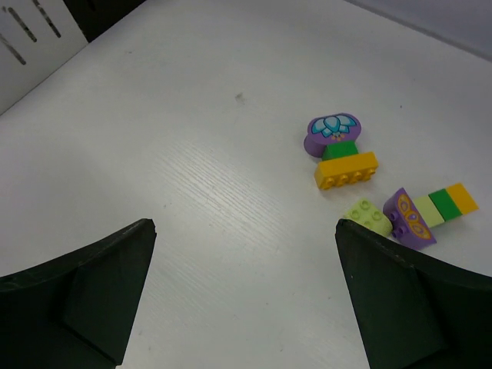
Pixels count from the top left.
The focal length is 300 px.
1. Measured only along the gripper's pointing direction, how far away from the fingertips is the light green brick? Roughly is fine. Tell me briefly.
0.10 m ahead.
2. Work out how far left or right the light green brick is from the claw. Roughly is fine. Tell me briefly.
It comes to 0.13 m to the right.
